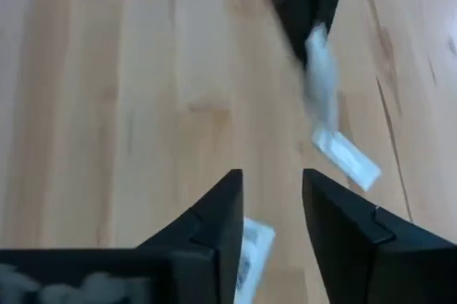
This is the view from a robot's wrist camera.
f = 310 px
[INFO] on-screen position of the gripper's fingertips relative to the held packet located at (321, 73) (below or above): below
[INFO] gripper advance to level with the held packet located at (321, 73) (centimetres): 5.5
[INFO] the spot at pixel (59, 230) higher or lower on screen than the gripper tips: lower
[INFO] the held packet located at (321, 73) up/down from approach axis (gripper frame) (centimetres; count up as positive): 3.1
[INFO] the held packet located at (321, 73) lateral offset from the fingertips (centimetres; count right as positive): 2.3
